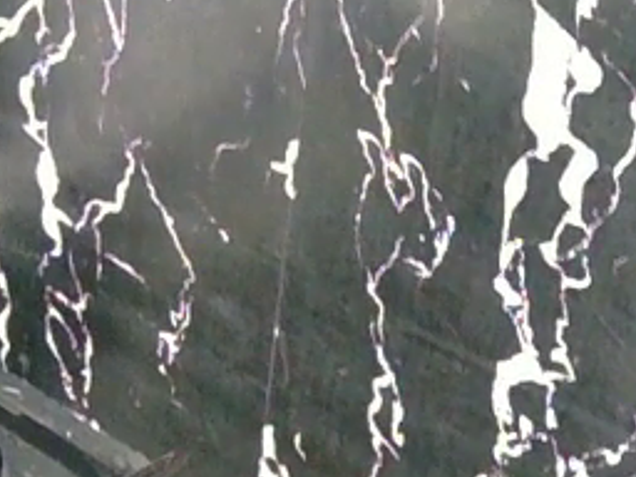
How far is the spot at (619,68) from me, looking through this camera, in cm? Format: JSON
=> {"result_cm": 22.3}
depth from camera for the spot at (567,440)
Measure in cm. Format: JSON
=> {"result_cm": 26.3}
Please tell me the depth of the spot at (520,294) as seen from the camera. Measure in cm. Format: JSON
=> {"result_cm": 25.8}
